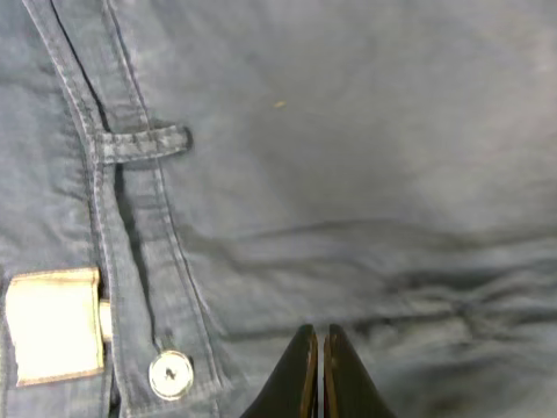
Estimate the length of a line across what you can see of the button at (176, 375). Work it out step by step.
Actual size ≈ 1.8 cm
Endpoints: (149, 375), (193, 375)
Size in the image = 193 - 149 = 44 px
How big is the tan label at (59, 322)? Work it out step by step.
Actual size ≈ 4.5 cm
Endpoints: (52, 271), (67, 379)
Size in the image = √((67 - 52)² + (379 - 271)²) = 109 px
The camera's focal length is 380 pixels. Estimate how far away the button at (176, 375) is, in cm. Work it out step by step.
Distance from the camera = focal length · actual size / size in the image = 380 · 1.8 / 44 = 15.5 cm
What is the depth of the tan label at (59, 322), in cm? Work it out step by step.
Distance from the camera = focal length · actual size / size in the image = 380 · 4.5 / 109 = 15.7 cm
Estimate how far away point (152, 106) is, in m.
0.166
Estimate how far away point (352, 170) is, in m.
0.204
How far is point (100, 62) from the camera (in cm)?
15.7
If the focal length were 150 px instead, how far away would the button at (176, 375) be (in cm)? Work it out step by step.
Distance from the camera = focal length · actual size / size in the image = 150 · 1.8 / 44 = 6.1 cm
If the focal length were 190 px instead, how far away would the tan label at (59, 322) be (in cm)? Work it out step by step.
Distance from the camera = focal length · actual size / size in the image = 190 · 4.5 / 109 = 7.8 cm
